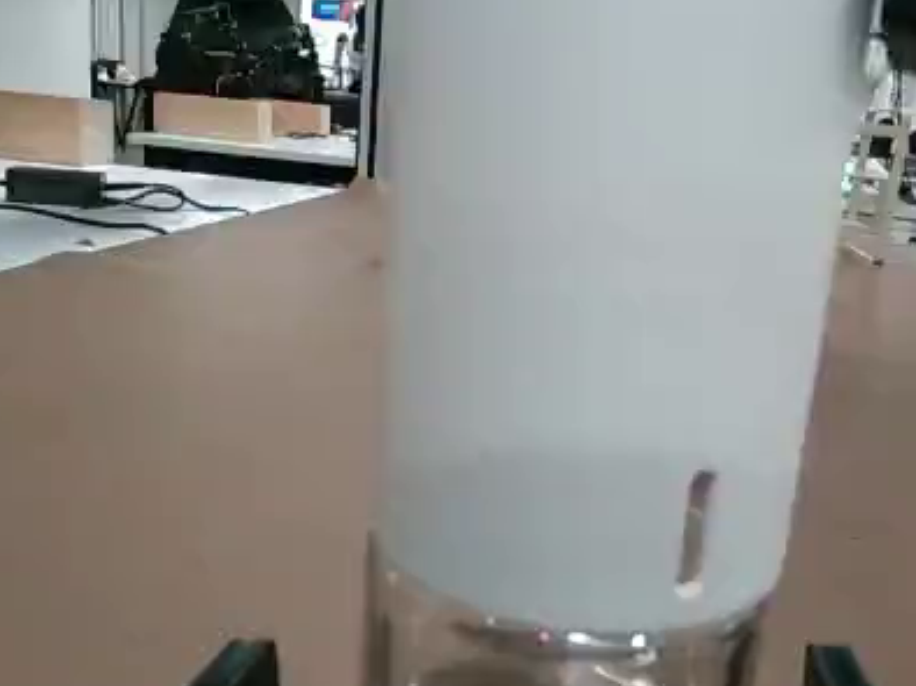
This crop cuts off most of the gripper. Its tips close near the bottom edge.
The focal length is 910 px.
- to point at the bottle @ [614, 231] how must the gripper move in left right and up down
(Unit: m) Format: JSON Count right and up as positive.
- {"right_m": 0.011, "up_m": 0.072}
